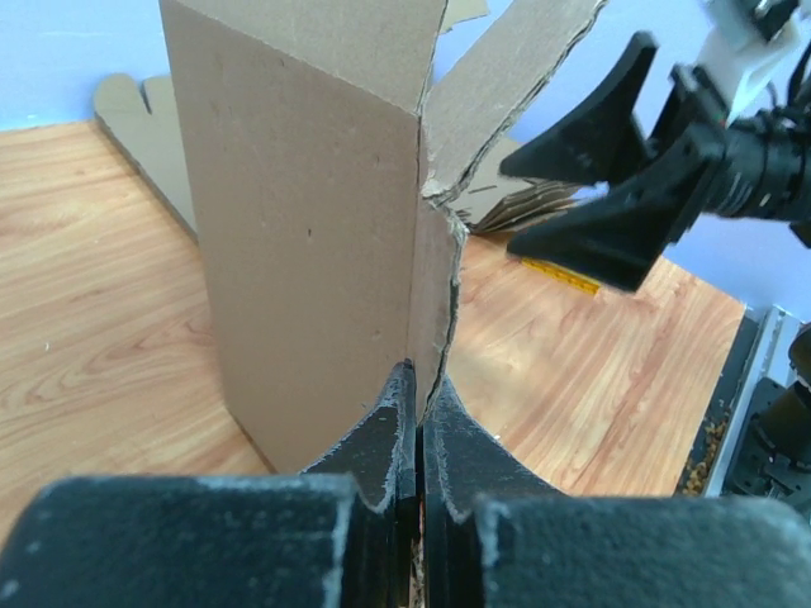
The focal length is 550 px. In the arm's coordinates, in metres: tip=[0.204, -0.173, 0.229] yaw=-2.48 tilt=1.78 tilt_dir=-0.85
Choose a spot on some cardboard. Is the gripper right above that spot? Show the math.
Cardboard: pixel (335, 151)
Spot straight below the gripper: (420, 373)
Error right in the image ≈ -0.035 m
Error up in the image ≈ 0.045 m
Image right, in the arm's axes = (cos(yaw), sin(yaw)) = (cos(-2.48), sin(-2.48)) = (-0.789, -0.614)
Image up, in the arm's axes = (-sin(yaw), cos(yaw)) = (0.614, -0.789)
Move = error right × image right + error up × image up = -0.035 × (-0.789, -0.614) + 0.045 × (0.614, -0.789) = (0.055, -0.014) m
Target = tip + move = (0.204, -0.173) + (0.055, -0.014) = (0.259, -0.187) m
Distance to move = √(0.055² + (-0.014)²) = 0.057 m
Lined up (within 0.02 m)? 0.057 ≥ 0.02, so no
